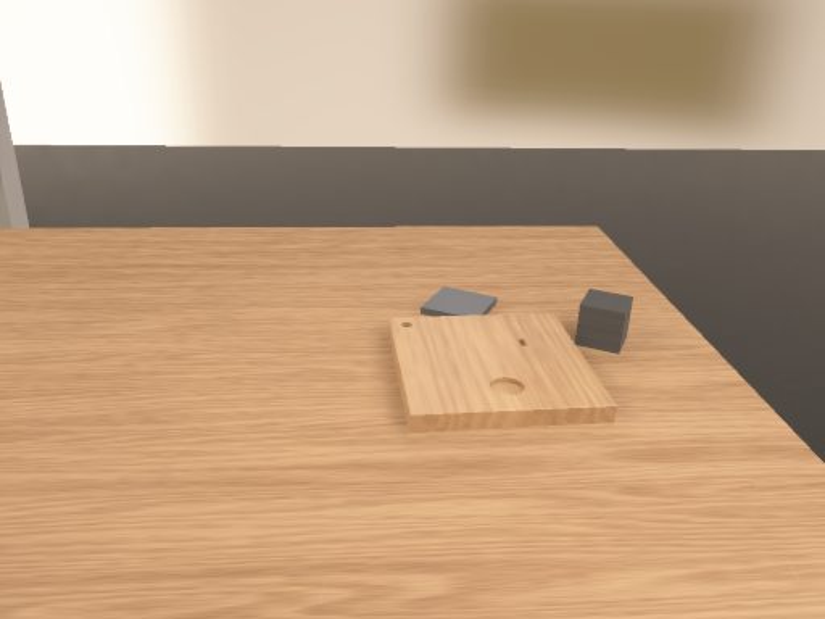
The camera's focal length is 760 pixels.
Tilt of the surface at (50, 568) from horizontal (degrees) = 0
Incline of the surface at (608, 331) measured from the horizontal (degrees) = 90
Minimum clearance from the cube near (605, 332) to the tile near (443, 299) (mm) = 71
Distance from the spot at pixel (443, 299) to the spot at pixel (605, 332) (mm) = 128
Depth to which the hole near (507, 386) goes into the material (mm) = 4
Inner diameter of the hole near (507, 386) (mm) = 21
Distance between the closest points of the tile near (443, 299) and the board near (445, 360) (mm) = 6
